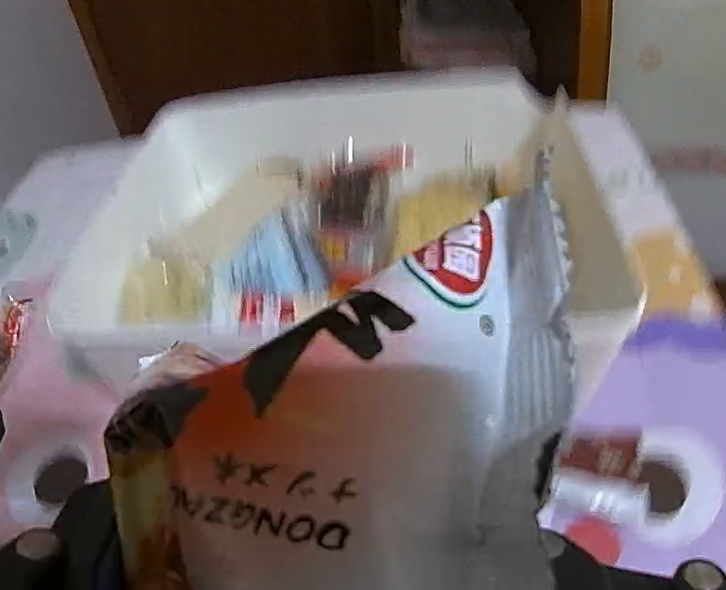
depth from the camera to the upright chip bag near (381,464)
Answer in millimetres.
about 70 millimetres

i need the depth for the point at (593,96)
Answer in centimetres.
about 88.3 centimetres

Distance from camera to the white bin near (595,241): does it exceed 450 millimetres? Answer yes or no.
no

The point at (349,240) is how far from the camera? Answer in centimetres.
about 33.7 centimetres

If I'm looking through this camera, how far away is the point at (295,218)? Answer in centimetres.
about 40.3 centimetres

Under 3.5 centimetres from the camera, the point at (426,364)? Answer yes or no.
no

